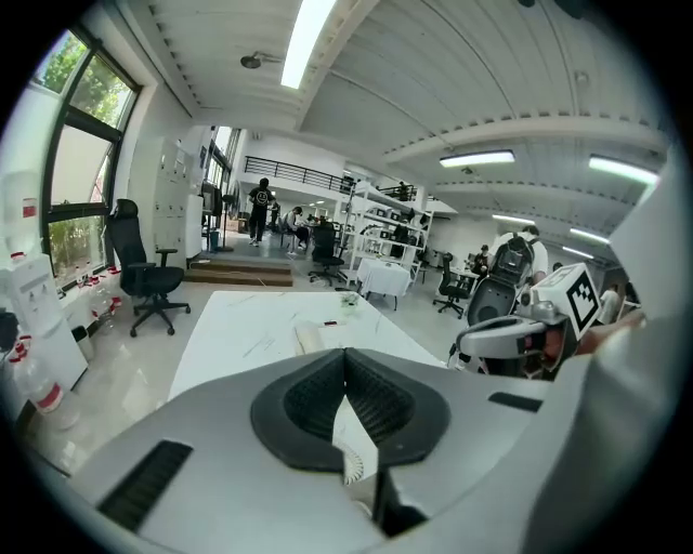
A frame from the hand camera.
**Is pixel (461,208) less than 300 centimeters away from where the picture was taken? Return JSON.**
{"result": false}

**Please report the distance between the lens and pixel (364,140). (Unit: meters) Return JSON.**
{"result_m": 2.672}

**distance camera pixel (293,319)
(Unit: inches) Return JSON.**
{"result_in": 21.5}

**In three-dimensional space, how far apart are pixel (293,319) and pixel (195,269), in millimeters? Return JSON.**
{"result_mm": 2741}

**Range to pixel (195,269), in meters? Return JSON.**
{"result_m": 2.098}

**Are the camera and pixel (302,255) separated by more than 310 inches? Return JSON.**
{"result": false}

